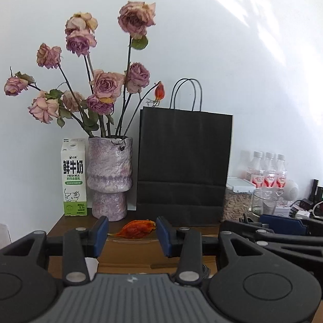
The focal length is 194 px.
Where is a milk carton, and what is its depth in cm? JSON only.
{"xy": [74, 178], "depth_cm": 54.9}
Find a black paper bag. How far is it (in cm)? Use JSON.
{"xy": [184, 165], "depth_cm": 51.6}
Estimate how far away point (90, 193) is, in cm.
58.8
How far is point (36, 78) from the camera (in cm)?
57.3
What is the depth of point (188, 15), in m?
0.50
